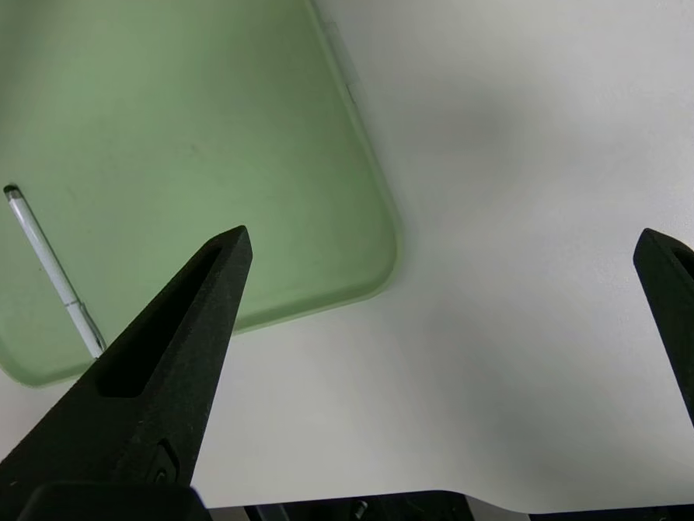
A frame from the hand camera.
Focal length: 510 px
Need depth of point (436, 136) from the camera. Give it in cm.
25.1
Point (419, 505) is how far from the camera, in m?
0.440
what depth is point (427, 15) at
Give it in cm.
23.6
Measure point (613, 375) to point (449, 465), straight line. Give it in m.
0.118
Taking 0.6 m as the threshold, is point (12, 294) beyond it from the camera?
nope
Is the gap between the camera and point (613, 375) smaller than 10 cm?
nope
